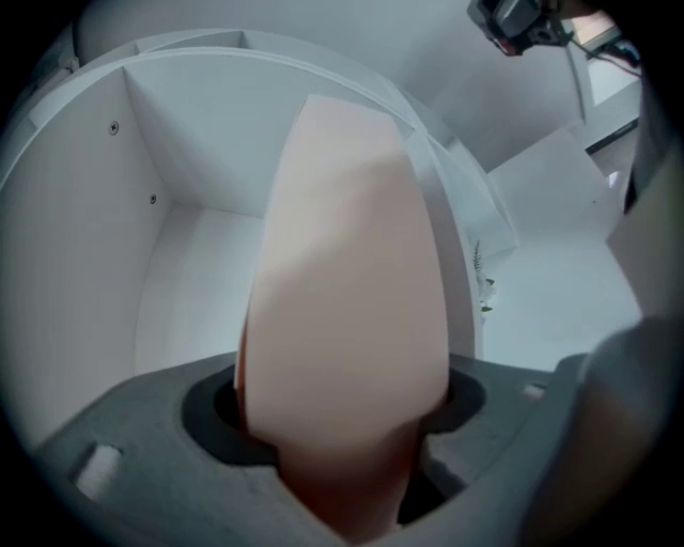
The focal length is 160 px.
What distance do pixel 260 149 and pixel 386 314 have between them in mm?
201

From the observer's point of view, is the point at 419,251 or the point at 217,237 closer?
the point at 419,251

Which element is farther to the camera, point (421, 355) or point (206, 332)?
point (206, 332)

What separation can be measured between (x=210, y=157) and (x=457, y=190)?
34.9 centimetres

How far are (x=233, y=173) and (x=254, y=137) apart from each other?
2.48 inches

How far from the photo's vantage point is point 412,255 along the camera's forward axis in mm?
74

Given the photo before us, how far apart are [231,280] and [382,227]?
0.237 metres

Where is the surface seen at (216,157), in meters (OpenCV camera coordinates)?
(-0.147, -0.134, 0.135)

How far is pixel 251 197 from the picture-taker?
0.207 metres

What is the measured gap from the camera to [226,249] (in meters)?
0.224

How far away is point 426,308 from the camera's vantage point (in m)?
0.067

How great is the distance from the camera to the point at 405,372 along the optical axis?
0.058m

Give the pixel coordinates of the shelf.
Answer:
(181, 299)

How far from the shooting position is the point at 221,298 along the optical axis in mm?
203

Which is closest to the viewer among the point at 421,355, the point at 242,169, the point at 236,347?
the point at 421,355

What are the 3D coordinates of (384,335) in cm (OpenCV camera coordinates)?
(1.7, 2.6, 6.1)

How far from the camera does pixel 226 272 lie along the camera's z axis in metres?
0.215

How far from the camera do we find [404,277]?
0.071 meters
